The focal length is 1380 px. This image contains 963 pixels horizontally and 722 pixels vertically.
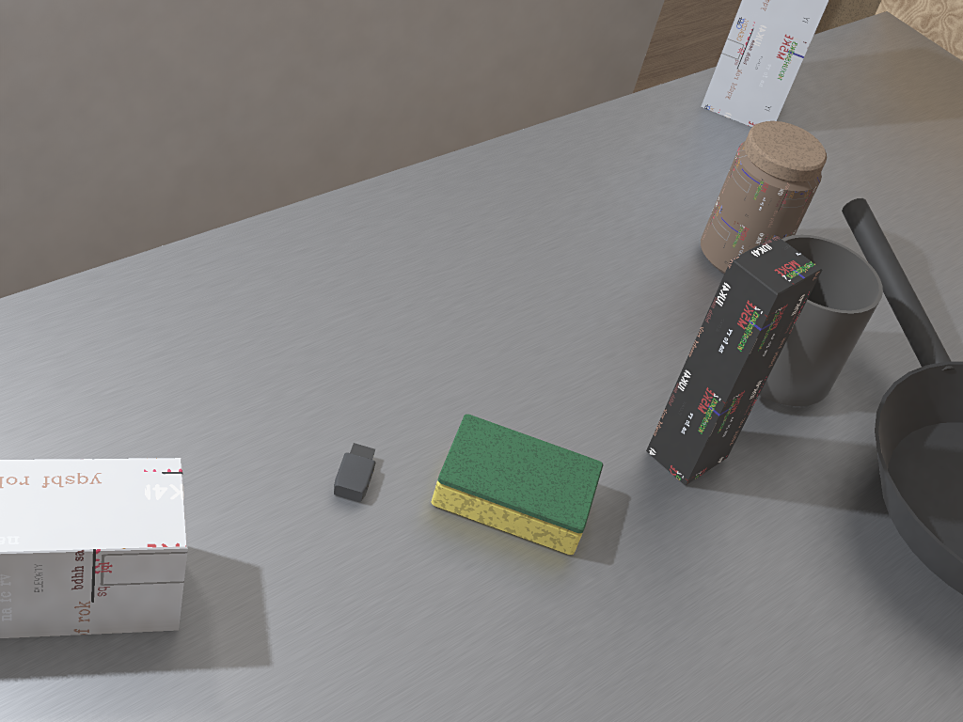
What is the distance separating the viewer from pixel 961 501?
1016mm

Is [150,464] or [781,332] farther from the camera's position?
[781,332]

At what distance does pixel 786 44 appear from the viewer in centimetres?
127.7

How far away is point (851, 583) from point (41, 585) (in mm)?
528

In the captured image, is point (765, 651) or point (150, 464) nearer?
point (150, 464)

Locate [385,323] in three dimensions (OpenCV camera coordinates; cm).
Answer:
(-7.2, -2.8, 102.6)

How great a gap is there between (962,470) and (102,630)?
2.093 ft

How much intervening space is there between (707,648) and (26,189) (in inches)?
32.35

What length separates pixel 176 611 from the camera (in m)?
0.79

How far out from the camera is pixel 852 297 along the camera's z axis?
41.81 inches

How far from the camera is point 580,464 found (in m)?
0.92

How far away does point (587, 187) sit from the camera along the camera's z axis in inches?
47.56

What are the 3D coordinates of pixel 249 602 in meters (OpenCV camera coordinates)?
(-0.139, 0.144, 0.824)

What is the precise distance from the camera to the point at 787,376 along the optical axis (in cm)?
103.8

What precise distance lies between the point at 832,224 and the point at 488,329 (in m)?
0.39

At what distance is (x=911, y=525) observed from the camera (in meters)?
0.95
